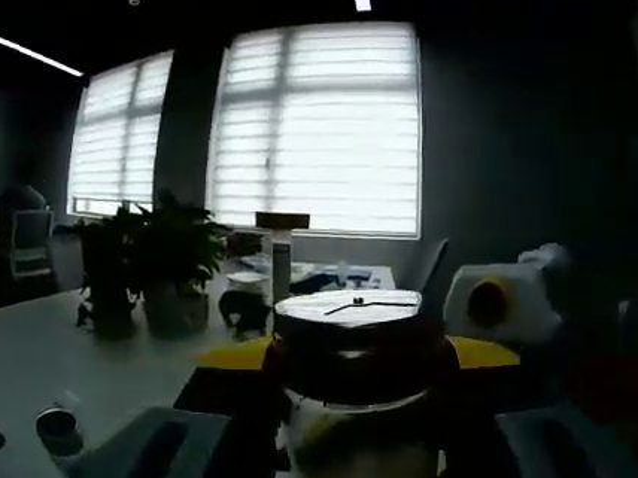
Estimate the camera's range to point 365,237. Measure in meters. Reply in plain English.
Seen from the camera, point 365,237 lies at a depth of 2.296 meters.
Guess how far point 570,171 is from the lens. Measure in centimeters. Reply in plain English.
In camera coordinates, point 570,171 has a depth of 167.1 centimeters.
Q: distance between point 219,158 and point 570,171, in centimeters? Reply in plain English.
From point 219,158 to point 570,171 it is 278.0 centimeters.
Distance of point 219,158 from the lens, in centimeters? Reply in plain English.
Point 219,158 has a depth from the camera of 252.5 centimeters.
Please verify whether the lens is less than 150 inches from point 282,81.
Yes.
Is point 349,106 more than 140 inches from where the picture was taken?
No.
